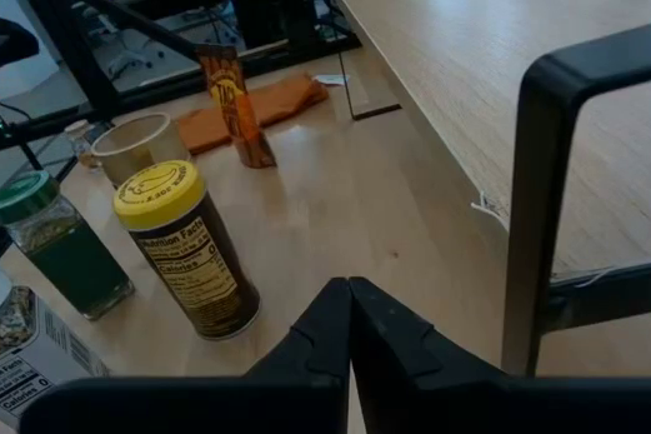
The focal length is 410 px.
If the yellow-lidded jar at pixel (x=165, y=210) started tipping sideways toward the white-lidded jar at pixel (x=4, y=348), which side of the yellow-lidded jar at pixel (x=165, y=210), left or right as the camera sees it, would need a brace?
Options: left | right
left
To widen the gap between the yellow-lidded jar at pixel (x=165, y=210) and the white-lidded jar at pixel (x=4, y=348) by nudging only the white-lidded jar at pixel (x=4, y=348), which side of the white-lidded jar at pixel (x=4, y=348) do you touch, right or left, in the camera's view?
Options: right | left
right
